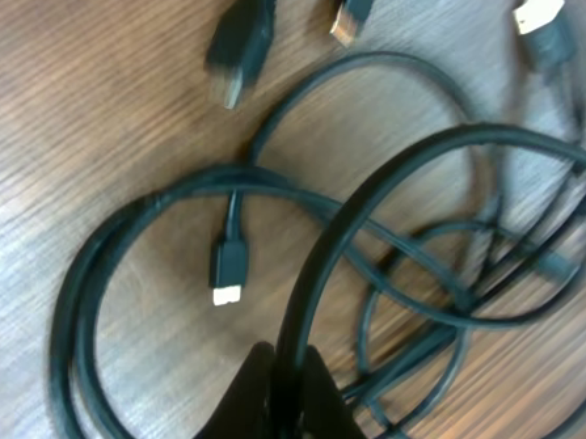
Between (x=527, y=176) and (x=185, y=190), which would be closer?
(x=185, y=190)

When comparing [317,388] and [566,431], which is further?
[566,431]

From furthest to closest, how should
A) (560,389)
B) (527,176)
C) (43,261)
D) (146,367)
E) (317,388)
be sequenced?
(560,389), (527,176), (146,367), (43,261), (317,388)

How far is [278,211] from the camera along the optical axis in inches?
7.05

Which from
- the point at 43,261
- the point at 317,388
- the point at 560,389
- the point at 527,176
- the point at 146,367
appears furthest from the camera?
the point at 560,389

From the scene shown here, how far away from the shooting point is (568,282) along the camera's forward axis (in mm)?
252

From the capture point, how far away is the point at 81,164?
0.490ft

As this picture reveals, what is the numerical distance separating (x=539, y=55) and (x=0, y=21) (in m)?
0.23

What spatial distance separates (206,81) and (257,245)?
68 mm

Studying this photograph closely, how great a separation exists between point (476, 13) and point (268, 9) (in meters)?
0.10

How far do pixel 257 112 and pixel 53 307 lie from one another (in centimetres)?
10.7

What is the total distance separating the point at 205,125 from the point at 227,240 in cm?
4.5

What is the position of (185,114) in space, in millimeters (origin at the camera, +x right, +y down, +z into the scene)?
(-40, -39, 157)

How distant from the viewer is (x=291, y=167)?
17.6cm

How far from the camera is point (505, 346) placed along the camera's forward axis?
0.811 feet

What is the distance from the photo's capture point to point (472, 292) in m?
0.22

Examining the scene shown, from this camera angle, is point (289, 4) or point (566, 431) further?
point (566, 431)

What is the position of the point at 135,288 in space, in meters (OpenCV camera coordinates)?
(-0.062, 0.027, 0.167)

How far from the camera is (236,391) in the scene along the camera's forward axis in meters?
0.07

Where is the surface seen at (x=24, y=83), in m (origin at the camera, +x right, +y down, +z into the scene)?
(-0.089, -0.045, 0.138)

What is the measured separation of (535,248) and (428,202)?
7.8cm

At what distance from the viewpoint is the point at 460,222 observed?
0.21 meters

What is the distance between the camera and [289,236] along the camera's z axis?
184 mm
